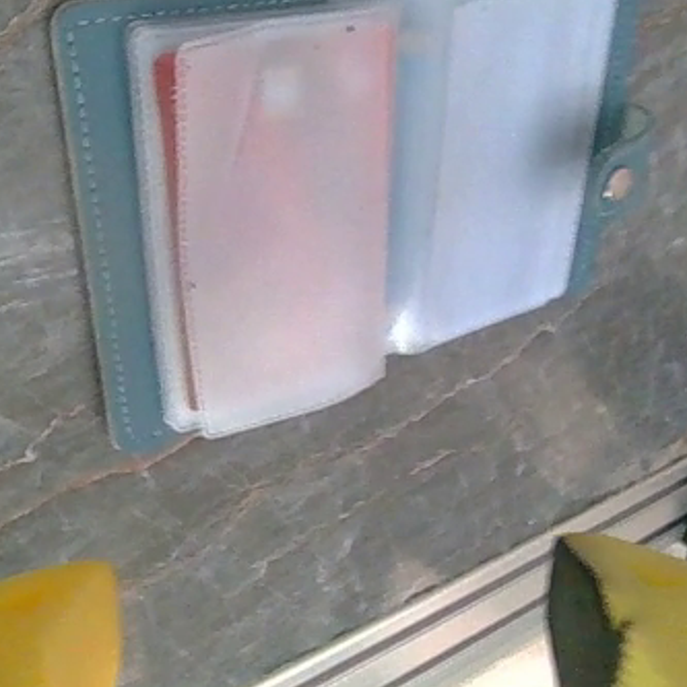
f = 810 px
Q1. Is the robot's tool lined up with the red card at (289, 221), allowing 0.9 inches of error?
A. No B. Yes
A1. B

Q2. Determine the axial distance between the fingertips and the red card at (289, 221).
A. 3.8 inches B. 6.5 inches C. 11.1 inches
A2. A

